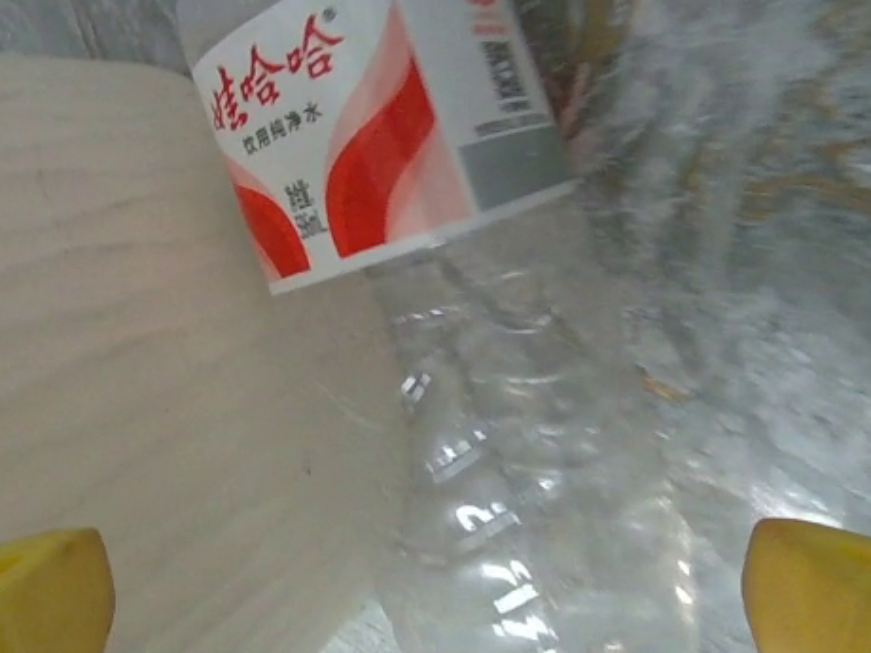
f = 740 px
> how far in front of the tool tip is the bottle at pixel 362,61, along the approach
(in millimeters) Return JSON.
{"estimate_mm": 61}
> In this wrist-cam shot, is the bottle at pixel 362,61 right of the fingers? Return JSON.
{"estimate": false}
